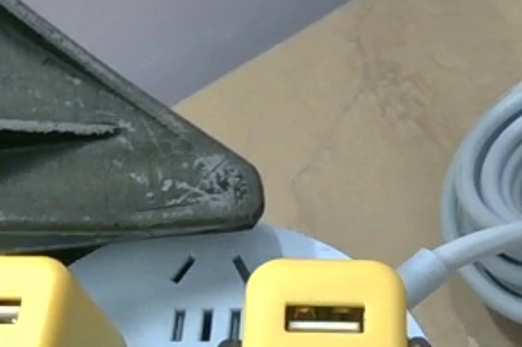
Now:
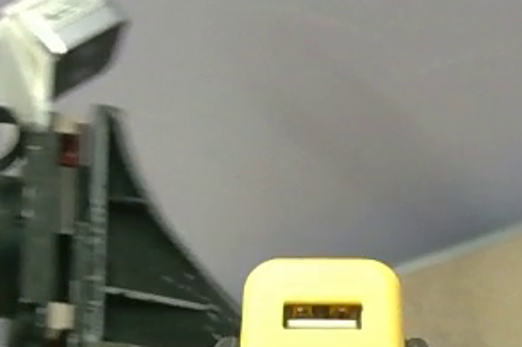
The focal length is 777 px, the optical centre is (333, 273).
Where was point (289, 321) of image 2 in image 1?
moved
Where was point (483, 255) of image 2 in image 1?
out of view
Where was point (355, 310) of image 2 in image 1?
moved
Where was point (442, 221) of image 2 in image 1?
out of view
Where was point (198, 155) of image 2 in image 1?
out of view
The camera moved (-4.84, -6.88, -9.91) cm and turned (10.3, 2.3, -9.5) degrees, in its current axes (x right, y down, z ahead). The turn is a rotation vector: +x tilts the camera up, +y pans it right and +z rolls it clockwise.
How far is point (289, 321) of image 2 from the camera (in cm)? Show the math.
Match in image 1: it moved, so can't triangulate
Depth by eye ≈ 12.1 cm
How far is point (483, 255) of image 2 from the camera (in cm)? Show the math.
Match in image 1: out of view, so can't triangulate
Depth by eye ≈ 55.0 cm
